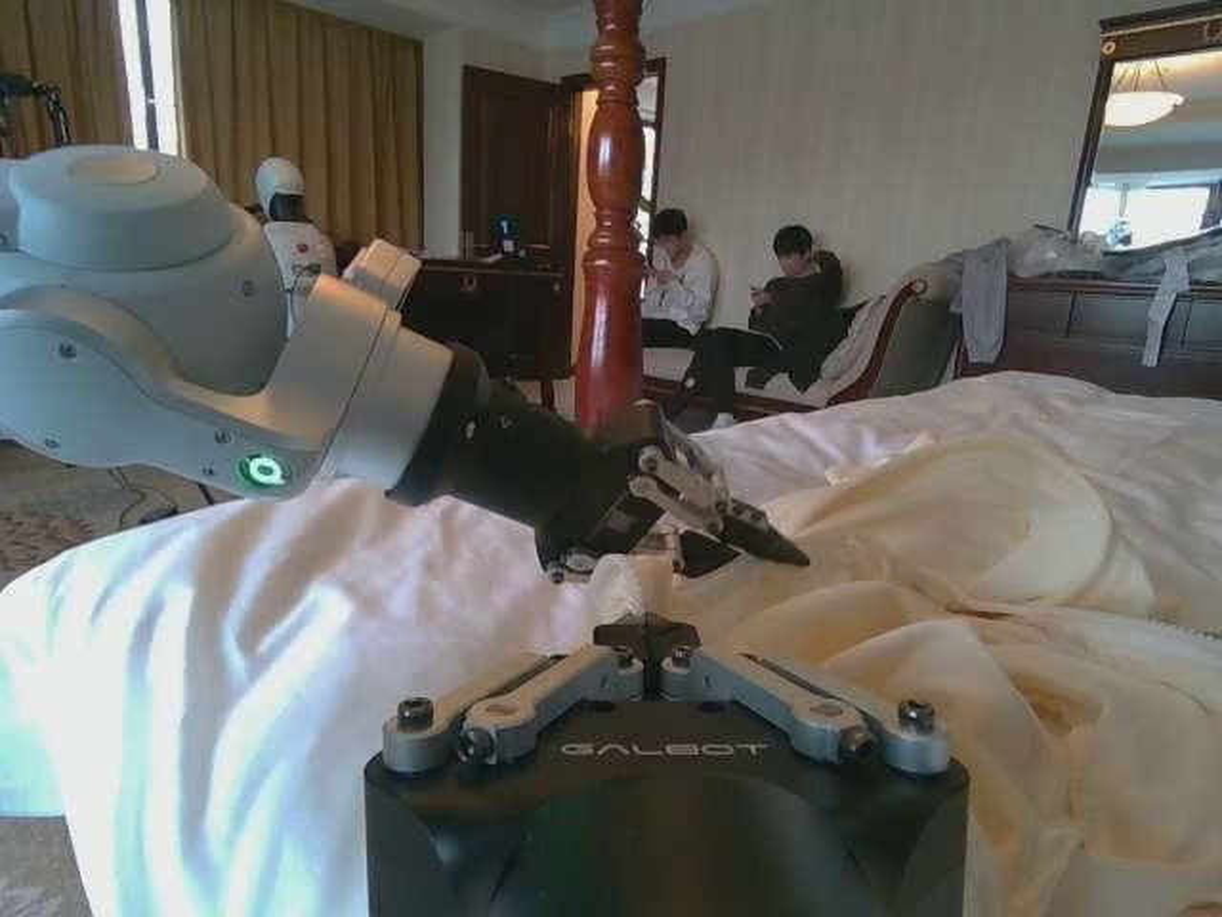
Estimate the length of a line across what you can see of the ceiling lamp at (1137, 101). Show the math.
Physical size ≈ 22.5 cm
Opposite edges: (1119, 77), (1152, 121)
Apparent size = √((1152 - 1119)² + (121 - 77)²) = 55 px
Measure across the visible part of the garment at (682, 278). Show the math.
Physical size ≈ 47.4 cm
Opposite edges: (672, 320), (692, 242)
Apparent size = √((692 - 672)² + (320 - 242)²) = 81 px
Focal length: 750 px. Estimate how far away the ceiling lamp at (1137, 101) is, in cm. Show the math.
Distance from the camera = focal length × physical size / apparent size = 750 × 22.5 / 55 = 306.8 cm
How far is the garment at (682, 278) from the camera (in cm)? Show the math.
Distance from the camera = focal length × physical size / apparent size = 750 × 47.4 / 81 = 438.9 cm
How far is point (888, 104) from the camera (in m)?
3.660
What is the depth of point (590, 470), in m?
0.316
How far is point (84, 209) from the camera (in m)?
0.224
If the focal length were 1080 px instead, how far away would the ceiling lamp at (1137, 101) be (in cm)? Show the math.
Distance from the camera = focal length × physical size / apparent size = 1080 × 22.5 / 55 = 441.8 cm
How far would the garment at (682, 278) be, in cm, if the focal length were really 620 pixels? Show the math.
Distance from the camera = focal length × physical size / apparent size = 620 × 47.4 / 81 = 362.8 cm
